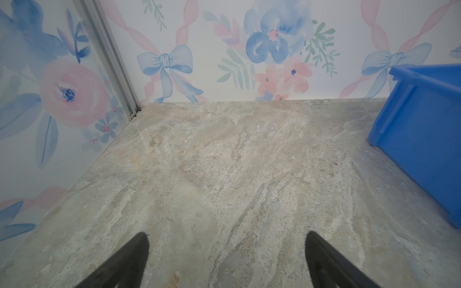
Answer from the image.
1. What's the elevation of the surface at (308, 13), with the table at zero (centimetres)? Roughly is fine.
17 centimetres.
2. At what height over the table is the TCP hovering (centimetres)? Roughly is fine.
9 centimetres.
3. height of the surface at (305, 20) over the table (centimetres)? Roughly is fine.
16 centimetres.
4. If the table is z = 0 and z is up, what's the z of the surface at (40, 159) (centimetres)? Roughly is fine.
3 centimetres.
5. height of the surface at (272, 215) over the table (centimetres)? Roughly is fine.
0 centimetres.
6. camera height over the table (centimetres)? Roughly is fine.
19 centimetres.
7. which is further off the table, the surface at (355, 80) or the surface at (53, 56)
The surface at (53, 56).
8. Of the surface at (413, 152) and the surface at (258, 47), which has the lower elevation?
The surface at (413, 152).
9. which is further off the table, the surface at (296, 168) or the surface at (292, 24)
The surface at (292, 24).
